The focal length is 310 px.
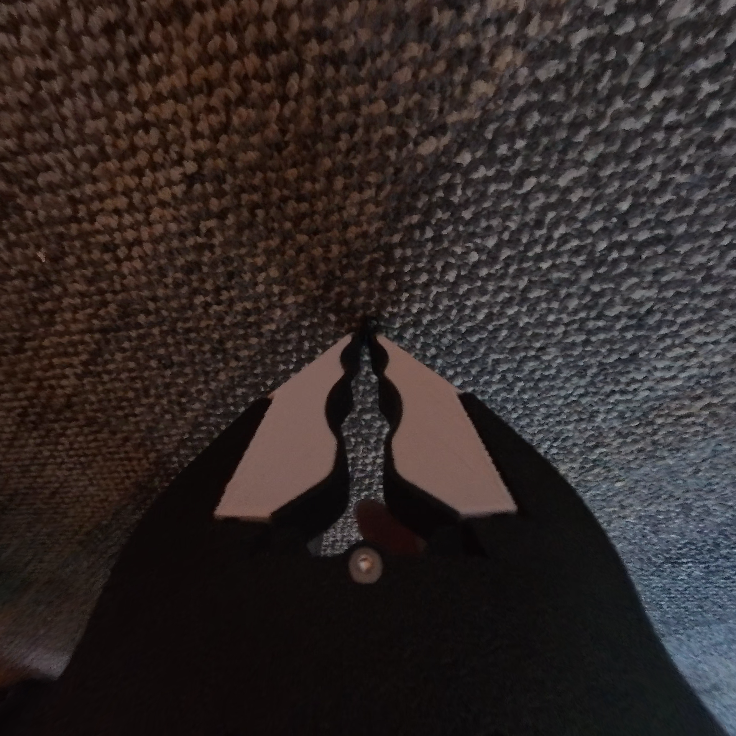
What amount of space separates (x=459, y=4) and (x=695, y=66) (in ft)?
0.247

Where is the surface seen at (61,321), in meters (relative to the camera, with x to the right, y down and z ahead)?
(-0.156, -0.024, 0.157)

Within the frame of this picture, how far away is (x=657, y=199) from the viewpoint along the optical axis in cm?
11.4

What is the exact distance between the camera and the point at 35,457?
8.48 inches

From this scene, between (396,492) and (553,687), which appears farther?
(396,492)

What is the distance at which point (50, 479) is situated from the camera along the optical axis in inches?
8.94

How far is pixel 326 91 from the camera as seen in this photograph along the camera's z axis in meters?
0.105

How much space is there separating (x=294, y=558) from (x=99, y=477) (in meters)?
0.252

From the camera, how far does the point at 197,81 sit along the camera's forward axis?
10.5cm

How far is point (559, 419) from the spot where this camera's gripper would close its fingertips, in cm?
11.5

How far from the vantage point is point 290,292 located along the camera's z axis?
0.142m

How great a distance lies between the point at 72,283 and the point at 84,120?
71 millimetres

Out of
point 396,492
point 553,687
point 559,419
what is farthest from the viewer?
point 559,419

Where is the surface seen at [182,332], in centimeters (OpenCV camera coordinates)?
(-9.4, -1.8, 15.7)

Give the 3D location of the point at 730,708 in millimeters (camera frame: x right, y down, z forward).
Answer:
(446, 419, 380)

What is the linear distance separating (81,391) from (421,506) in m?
0.214

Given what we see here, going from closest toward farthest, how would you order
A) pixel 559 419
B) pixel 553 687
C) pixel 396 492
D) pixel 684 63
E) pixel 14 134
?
1. pixel 553 687
2. pixel 396 492
3. pixel 684 63
4. pixel 14 134
5. pixel 559 419

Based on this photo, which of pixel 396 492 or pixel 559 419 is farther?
pixel 559 419

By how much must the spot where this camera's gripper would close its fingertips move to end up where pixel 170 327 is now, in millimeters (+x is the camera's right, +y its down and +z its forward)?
(-100, -6, 3)

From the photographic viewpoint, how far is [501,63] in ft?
0.322

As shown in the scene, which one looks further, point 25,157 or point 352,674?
point 25,157

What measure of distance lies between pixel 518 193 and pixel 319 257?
0.268 feet

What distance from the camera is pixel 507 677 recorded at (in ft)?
0.132

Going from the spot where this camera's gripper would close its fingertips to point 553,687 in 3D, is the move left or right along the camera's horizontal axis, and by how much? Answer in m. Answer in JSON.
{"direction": "right", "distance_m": 0.024}

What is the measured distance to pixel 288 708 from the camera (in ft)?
0.124

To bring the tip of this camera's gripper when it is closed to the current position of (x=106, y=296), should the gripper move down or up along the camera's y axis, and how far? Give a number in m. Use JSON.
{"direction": "up", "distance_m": 0.020}

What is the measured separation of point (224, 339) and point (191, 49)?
10.7 cm
